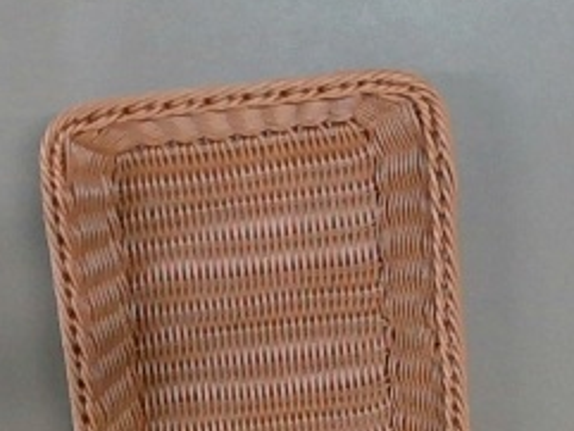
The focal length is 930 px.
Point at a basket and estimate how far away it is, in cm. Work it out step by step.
Position in the image: (251, 236)
Endpoints: (71, 371), (459, 328)
Size in pixels = sqrt((459 - 71)**2 + (371 - 328)**2) = 390 px
Real size ~ 23.9 cm
Distance = focal length * real size / size in pixels = 930 * 23.9 / 390 = 57.0 cm
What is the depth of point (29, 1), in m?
0.587
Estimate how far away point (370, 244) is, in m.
0.609
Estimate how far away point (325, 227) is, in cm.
60.8
